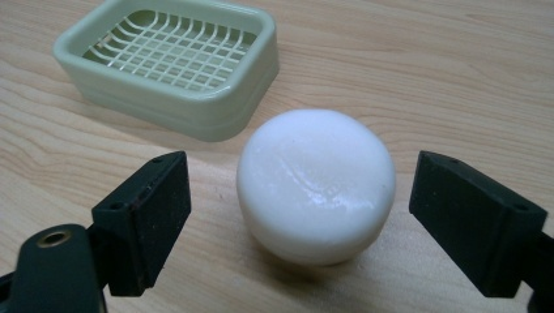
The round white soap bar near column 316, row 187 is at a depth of 107 millimetres.
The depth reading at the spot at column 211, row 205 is 144 millimetres.
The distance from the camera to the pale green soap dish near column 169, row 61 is 182 millimetres.
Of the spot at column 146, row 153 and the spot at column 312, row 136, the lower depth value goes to the spot at column 312, row 136.
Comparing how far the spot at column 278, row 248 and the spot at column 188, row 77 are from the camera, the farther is the spot at column 188, row 77.
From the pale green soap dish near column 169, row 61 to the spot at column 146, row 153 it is 62 millimetres.
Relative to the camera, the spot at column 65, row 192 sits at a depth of 151 millimetres.
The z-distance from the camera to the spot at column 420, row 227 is 135 millimetres.
